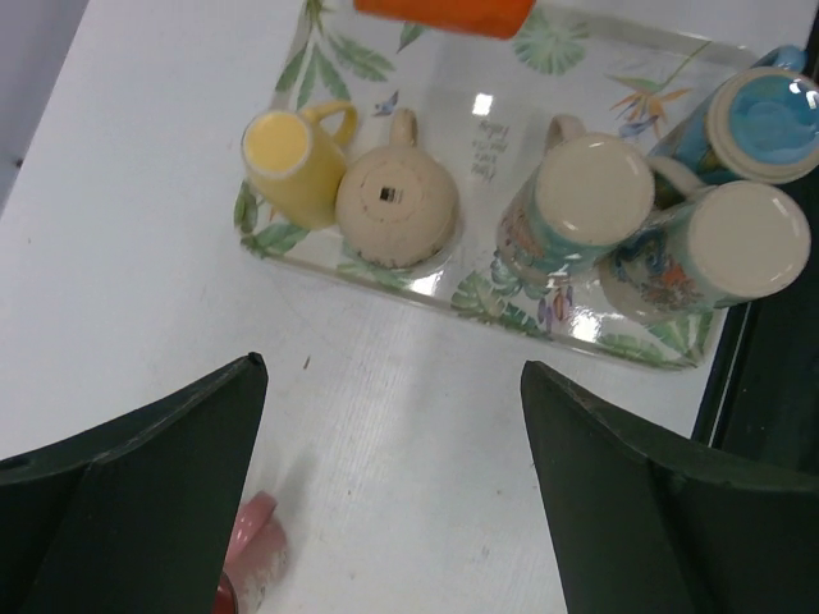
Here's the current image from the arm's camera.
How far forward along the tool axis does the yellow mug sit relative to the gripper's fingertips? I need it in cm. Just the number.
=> 24
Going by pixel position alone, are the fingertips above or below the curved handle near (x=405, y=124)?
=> below
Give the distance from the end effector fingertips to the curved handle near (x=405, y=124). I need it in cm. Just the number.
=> 31
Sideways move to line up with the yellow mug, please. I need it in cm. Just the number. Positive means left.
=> 8
